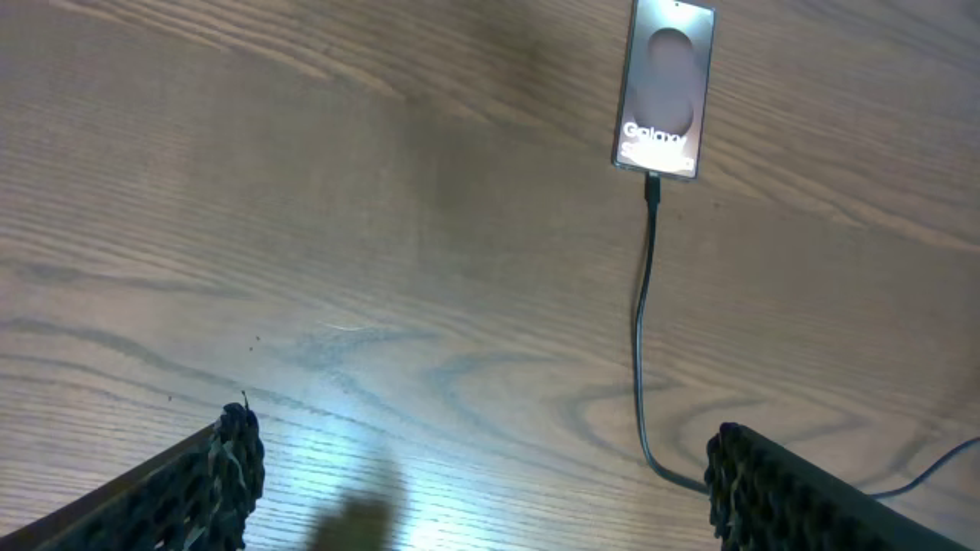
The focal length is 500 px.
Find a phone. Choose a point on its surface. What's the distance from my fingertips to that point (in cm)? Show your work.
Where the fingertips would meet: at (488, 452), depth ≈ 9.5 cm
Phone: at (671, 29), depth ≈ 44.0 cm
Forward = object depth - fingertip depth = 44.0 - 9.5 = 34.5 cm
Right of the fingertips ≈ 15.9 cm
Down from the fingertips ≈ -25.3 cm
Distance = √(forward² + right² + down²) = √(34.5² + 15.9² + (-25.3)²) = 45.6 cm
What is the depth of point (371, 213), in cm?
39.6
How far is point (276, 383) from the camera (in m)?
0.38
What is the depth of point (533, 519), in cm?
40.2
